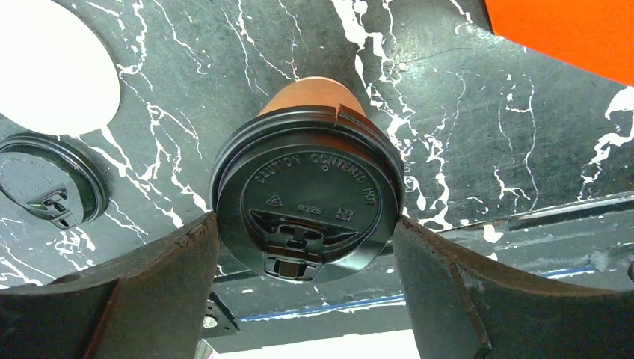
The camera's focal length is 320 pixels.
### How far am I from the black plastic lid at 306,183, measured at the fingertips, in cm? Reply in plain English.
Distance from the claw tips to the black plastic lid at 306,183 is estimated at 2.7 cm.

